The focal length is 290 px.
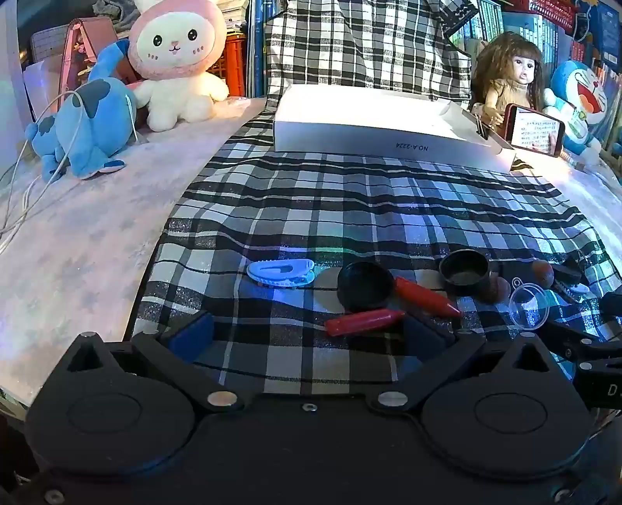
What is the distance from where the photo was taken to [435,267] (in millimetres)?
184

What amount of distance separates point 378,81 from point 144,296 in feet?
1.65

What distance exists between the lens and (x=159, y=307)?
153mm

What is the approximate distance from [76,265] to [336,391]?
216 millimetres

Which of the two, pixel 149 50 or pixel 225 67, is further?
pixel 225 67

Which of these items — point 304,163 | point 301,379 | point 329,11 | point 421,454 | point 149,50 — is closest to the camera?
point 421,454

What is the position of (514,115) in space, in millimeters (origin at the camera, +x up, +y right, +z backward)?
(228, 364, -382)

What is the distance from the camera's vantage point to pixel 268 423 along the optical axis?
0.05 m

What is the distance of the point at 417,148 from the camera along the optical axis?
296 mm

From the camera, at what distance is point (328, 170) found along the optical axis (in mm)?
281

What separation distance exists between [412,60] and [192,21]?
0.40 meters

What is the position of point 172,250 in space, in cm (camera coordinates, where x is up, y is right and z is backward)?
(-0.4, -9.5, -18.6)

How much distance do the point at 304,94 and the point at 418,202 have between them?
0.33 metres

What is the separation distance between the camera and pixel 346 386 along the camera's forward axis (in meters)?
0.12

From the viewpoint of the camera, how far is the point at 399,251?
0.20 meters

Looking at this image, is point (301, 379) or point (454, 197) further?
point (454, 197)

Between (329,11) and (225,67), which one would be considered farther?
(225,67)

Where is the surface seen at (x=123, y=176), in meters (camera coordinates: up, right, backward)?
(0.079, -0.219, -0.286)

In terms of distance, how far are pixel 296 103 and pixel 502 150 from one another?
12.60 inches

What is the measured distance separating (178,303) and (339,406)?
12.9 centimetres

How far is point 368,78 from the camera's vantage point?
0.46 meters

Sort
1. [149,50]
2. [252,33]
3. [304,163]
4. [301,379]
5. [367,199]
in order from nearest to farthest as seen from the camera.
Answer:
[301,379] → [367,199] → [304,163] → [149,50] → [252,33]

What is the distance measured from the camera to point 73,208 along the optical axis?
0.793 feet
